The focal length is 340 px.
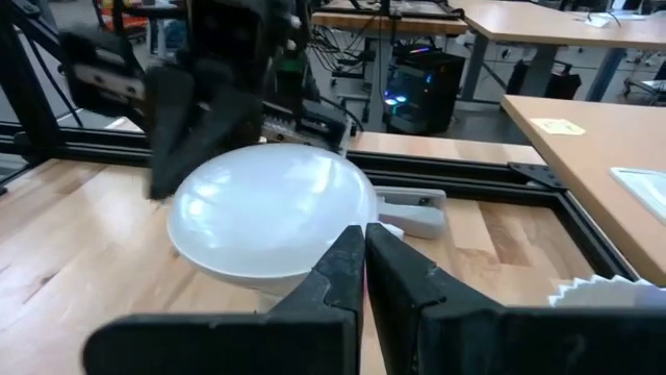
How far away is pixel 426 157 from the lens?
494 mm

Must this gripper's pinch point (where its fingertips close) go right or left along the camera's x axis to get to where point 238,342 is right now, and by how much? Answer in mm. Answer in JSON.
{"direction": "left", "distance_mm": 20}

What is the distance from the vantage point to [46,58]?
1.387 ft

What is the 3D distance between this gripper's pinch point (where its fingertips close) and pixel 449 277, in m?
0.042

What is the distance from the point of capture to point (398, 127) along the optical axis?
7.016 ft

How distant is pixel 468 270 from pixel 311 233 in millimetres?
267

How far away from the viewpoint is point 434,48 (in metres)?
2.140

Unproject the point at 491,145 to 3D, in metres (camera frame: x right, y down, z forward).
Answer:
(0.271, -0.070, 0.574)

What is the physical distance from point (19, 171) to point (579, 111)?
3.324ft

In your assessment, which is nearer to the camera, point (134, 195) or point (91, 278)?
point (91, 278)

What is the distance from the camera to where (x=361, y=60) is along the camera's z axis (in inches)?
79.02

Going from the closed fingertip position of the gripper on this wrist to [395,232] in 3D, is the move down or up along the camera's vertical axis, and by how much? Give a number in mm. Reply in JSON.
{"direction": "down", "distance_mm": 29}

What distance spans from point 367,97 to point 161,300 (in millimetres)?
2188

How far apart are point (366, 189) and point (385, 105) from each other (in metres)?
2.052

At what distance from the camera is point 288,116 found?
0.747 feet

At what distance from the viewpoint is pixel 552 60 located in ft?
4.972

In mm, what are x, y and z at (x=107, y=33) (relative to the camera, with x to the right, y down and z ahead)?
(-139, -94, 206)

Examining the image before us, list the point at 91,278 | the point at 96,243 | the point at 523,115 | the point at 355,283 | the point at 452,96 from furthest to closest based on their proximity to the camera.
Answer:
the point at 452,96, the point at 523,115, the point at 96,243, the point at 91,278, the point at 355,283

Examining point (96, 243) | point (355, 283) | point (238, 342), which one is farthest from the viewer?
point (96, 243)

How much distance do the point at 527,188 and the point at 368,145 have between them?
238 mm

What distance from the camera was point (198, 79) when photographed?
0.675 ft

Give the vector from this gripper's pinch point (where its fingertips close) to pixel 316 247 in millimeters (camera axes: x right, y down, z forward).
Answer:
(-17, 4, 16)

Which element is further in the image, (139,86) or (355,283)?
(139,86)

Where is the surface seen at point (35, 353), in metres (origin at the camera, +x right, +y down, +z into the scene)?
(-0.225, 0.127, 0.255)

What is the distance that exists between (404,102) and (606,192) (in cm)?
165.6

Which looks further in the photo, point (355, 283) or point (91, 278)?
point (91, 278)

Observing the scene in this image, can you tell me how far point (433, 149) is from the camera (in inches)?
21.75
